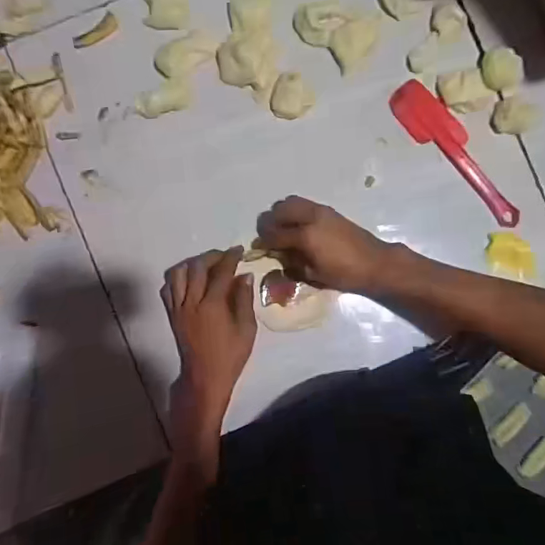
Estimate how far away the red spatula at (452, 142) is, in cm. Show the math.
Edges: (395, 89), (519, 214)
True size: about 19.9 cm
Size in pixels = sqrt((519 - 395)^2 + (214 - 89)^2) = 176 px
Focal length: about 460 px
Depth = focal length * true size / size in pixels = 460 * 19.9 / 176 = 52.0 cm
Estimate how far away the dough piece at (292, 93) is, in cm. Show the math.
Edges: (292, 71), (292, 120)
True size: about 5.3 cm
Size in pixels = 120 - 71 = 49 px
Depth = focal length * true size / size in pixels = 460 * 5.3 / 49 = 49.8 cm
